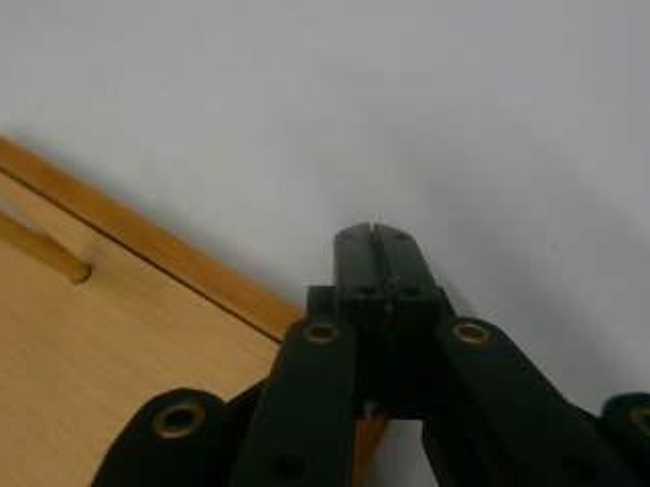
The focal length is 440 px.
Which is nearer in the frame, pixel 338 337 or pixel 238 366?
pixel 338 337

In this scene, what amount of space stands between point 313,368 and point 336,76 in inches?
5.07

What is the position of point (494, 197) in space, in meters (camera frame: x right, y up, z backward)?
(0.053, 0.014, -0.137)

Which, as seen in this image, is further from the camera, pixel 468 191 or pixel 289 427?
pixel 468 191

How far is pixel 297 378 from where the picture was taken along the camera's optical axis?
6.3 cm

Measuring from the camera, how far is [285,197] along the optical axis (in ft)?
0.469

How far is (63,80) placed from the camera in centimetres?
17.5

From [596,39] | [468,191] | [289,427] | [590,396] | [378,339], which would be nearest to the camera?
[289,427]

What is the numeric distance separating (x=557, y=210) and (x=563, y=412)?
94 millimetres

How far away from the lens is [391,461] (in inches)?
3.68

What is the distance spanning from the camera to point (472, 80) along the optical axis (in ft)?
0.521

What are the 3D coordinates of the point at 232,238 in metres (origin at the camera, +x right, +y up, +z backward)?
(-0.029, 0.002, -0.138)

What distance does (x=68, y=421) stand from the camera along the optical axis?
103 mm

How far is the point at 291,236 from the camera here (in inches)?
5.38

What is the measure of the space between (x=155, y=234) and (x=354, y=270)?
63 mm

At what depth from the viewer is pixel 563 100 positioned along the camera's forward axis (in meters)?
0.152

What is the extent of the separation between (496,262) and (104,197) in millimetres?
115

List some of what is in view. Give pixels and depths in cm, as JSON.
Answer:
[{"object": "peg", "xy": [9, 224], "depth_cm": 9.9}]
